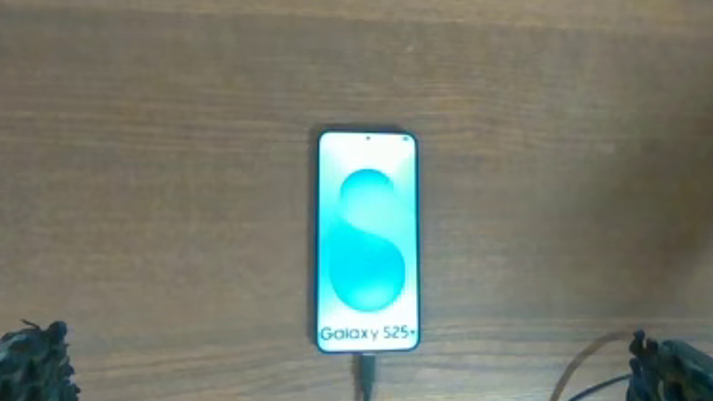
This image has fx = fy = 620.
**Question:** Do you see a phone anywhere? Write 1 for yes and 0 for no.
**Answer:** 1

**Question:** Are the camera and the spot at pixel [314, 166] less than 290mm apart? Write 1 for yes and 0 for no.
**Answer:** 0

